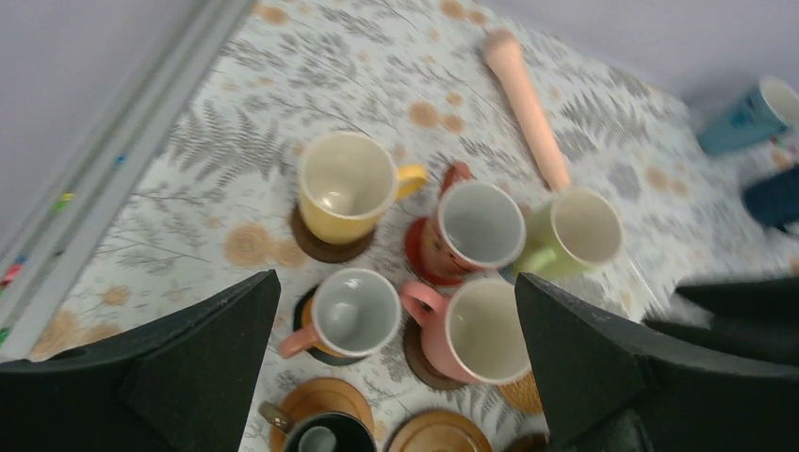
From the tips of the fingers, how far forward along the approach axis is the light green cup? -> ~214 mm
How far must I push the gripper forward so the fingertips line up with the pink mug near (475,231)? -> ~188 mm
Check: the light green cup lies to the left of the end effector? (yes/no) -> No
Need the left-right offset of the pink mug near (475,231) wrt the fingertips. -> Right by 78 mm
